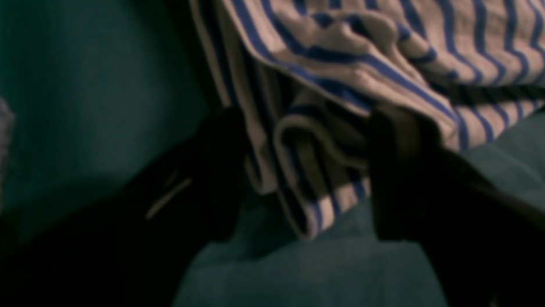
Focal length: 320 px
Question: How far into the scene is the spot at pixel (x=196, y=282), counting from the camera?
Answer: 0.155 m

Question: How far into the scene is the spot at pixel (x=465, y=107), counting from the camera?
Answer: 0.156 m

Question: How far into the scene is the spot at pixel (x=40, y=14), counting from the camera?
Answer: 0.141 m

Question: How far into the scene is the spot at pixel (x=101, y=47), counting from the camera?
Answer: 0.145 m

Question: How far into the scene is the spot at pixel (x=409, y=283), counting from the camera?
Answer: 0.178 m

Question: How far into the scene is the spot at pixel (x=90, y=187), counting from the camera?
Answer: 0.145 m

